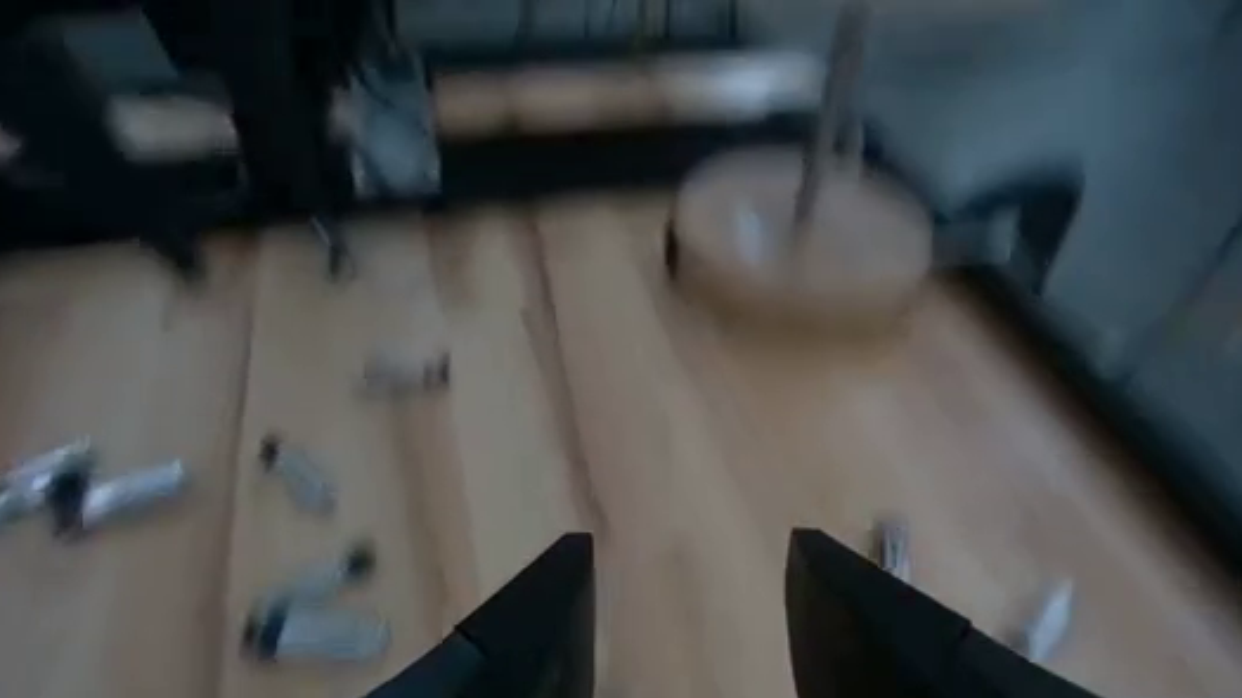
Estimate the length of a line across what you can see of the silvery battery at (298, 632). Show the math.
Real span ≈ 5.0 cm
Edges: (244, 632), (386, 632)
Apparent span = 386 − 244 = 142 px
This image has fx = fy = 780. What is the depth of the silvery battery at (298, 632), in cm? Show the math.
Distance = focal length × real span ÷ apparent span = 780 × 5.0 ÷ 142 = 27.5 cm
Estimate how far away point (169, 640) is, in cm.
27.4
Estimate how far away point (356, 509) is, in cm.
31.6
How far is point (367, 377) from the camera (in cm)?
36.8
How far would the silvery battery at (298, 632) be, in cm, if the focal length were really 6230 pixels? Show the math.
Distance = focal length × real span ÷ apparent span = 6230 × 5.0 ÷ 142 = 219.4 cm
